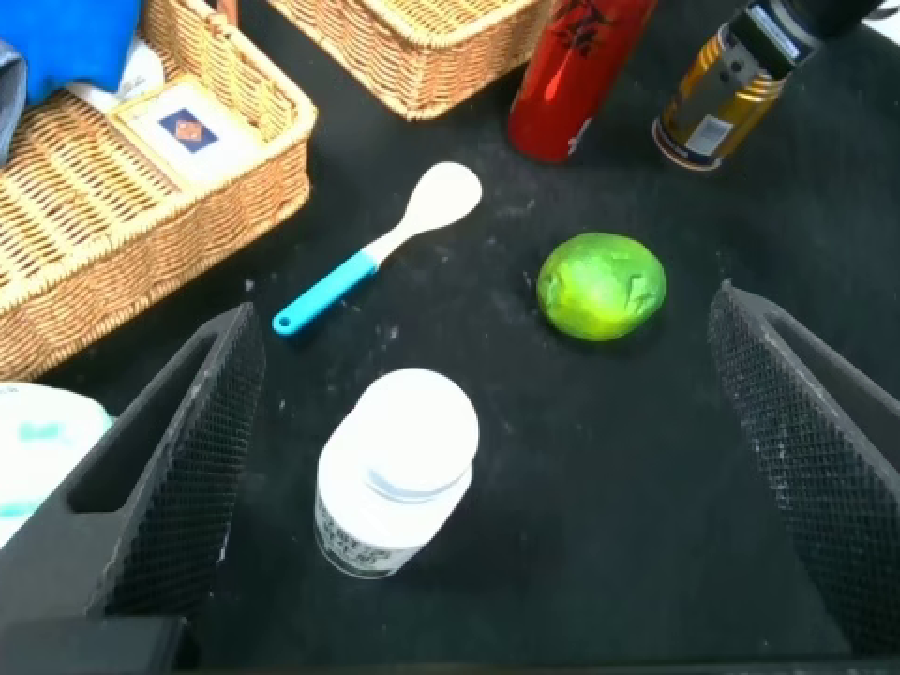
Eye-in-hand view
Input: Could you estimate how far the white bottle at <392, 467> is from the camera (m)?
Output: approximately 0.183 m
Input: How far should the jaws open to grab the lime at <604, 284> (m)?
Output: approximately 0.071 m
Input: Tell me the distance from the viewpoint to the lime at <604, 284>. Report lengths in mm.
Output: approximately 348 mm
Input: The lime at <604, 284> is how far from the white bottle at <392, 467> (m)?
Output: approximately 0.211 m
